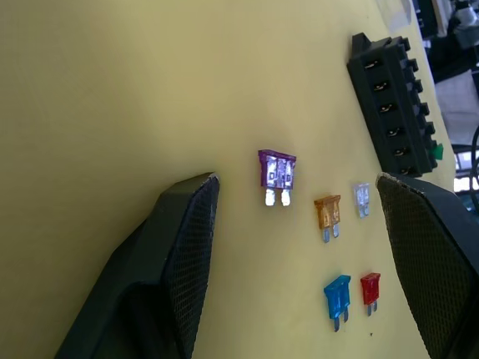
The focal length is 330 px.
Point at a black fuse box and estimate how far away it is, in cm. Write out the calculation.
Location: (380, 68)
Endpoints: (363, 113), (418, 95)
Apparent size = sqrt((418 - 363)^2 + (113 - 95)^2) = 58 px
True size: about 3.8 cm
Depth = focal length * true size / apparent size = 330 * 3.8 / 58 = 21.6 cm
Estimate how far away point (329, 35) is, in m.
0.202
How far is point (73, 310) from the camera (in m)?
0.067
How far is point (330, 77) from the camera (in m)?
0.191
